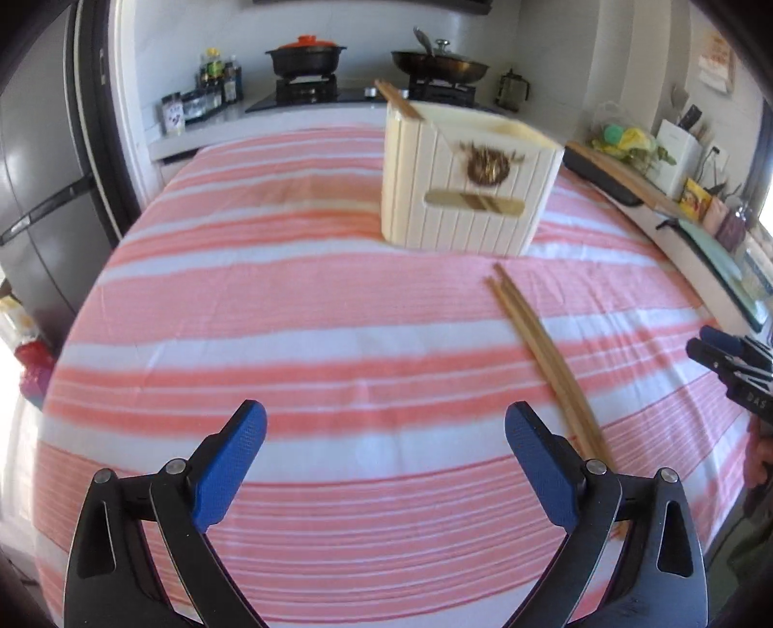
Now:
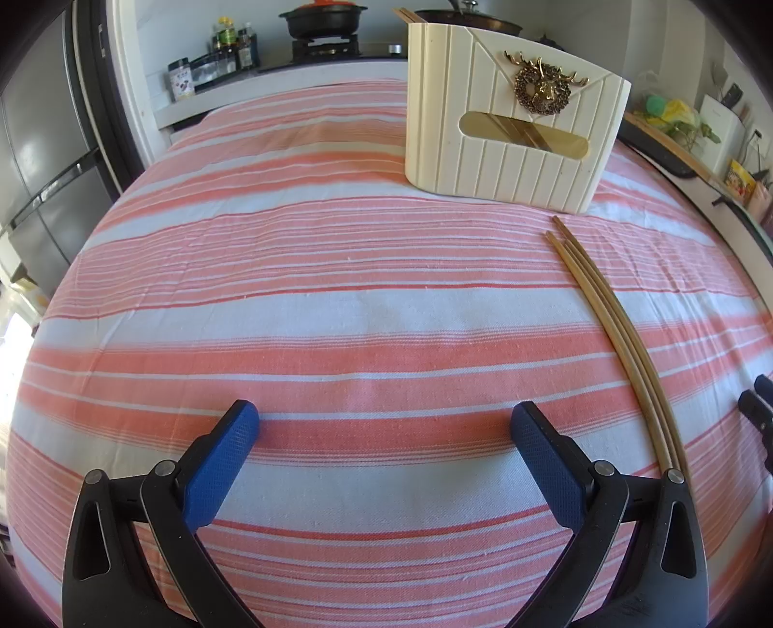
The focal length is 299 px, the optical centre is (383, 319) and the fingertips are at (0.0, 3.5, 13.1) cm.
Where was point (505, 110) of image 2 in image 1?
[458, 186]
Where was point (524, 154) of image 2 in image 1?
[472, 218]
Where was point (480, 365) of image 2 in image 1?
[436, 372]
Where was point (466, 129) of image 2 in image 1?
[428, 201]
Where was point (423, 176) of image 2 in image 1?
[396, 235]
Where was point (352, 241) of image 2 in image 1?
[346, 290]
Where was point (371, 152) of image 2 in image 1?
[354, 210]
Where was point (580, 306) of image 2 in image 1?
[510, 331]
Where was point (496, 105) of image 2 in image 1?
[452, 182]
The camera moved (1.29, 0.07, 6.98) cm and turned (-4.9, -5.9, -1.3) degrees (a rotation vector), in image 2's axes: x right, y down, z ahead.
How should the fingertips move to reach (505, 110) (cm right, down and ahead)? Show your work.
Same point in image 1: (458, 186)
Lens distortion: too large to triangulate
Depth: about 14.0 cm
Right of the camera: about 7.5 cm
Down from the camera: about -12.9 cm
Offset = (right, down, depth) - fingertips = (7.5, -12.9, 14.0) - (0.0, 3.5, 13.1) = (7.5, -16.4, 0.9) cm
If I closed now, would that point be between the fingertips? no
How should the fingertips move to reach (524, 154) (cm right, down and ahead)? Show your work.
Same point in image 1: (472, 218)
Lens distortion: too large to triangulate
Depth: about 16.3 cm
Right of the camera: about 9.5 cm
Down from the camera: about -11.1 cm
Offset = (right, down, depth) - fingertips = (9.5, -11.1, 16.3) - (0.0, 3.5, 13.1) = (9.5, -14.6, 3.2) cm
If I closed now, would that point be between the fingertips? no
